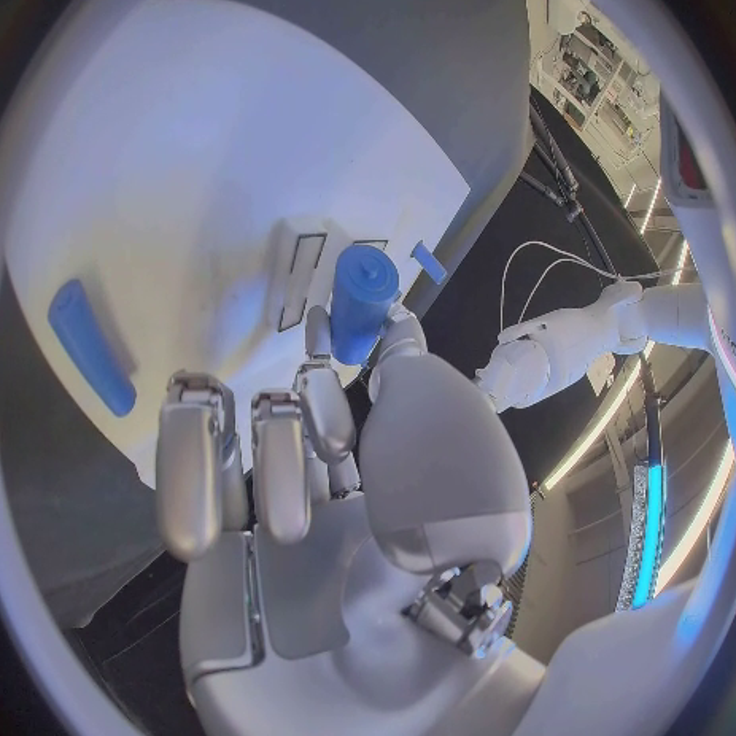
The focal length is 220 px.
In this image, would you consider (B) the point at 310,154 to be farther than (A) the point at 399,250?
No

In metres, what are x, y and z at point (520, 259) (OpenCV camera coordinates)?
(0.486, -0.276, 0.550)

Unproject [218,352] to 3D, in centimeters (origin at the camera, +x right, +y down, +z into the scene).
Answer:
(-8.4, -0.7, 10.4)

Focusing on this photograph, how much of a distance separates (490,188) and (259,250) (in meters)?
0.427

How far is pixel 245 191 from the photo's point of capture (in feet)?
0.204

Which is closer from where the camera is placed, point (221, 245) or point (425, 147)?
point (221, 245)

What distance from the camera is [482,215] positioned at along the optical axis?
1.357 ft

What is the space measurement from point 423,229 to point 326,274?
0.480 ft

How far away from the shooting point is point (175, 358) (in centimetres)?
7.9

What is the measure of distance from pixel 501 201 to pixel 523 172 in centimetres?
12.8

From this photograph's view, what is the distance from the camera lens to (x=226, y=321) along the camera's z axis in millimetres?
96

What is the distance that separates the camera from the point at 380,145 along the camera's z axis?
93mm

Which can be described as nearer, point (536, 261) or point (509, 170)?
point (509, 170)

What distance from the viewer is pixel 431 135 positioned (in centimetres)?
11.3

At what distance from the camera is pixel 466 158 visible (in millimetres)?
170

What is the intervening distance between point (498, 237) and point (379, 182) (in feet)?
2.118

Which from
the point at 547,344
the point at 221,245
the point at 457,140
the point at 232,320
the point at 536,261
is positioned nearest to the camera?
the point at 221,245

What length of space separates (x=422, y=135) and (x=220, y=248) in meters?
0.133

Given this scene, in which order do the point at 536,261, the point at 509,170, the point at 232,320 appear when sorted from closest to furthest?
the point at 232,320 → the point at 509,170 → the point at 536,261

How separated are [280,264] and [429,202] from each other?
0.516 ft

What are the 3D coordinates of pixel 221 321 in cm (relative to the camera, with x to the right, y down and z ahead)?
(-7.4, -1.9, 9.3)

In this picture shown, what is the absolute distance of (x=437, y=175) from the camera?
15.6cm

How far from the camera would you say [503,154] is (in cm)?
23.7
